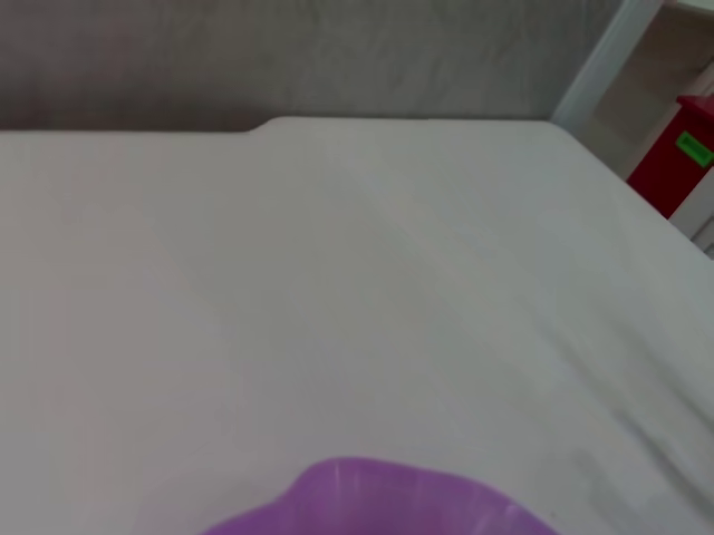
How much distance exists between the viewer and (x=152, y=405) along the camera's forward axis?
318 mm

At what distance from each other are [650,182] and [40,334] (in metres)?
1.147

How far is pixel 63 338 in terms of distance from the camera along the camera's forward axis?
0.328 metres

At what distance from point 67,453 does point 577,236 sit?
44.7 cm

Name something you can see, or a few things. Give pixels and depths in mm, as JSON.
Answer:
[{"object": "red box", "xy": [675, 167], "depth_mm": 1186}]

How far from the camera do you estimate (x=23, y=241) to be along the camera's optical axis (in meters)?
0.364

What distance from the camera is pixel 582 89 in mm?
751

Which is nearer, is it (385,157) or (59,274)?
(59,274)

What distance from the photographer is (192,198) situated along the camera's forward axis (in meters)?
0.439

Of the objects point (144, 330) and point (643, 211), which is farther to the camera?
point (643, 211)

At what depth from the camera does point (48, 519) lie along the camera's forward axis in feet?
0.868

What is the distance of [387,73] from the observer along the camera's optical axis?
595 mm

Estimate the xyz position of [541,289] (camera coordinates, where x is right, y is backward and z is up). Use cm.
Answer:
(14.2, -50.6, -1.4)

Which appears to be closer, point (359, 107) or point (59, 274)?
point (59, 274)

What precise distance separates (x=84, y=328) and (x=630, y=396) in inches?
13.26

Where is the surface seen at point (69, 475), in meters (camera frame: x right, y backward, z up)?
(-0.114, -0.280, -0.084)

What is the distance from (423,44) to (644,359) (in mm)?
316

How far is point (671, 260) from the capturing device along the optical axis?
2.010 ft
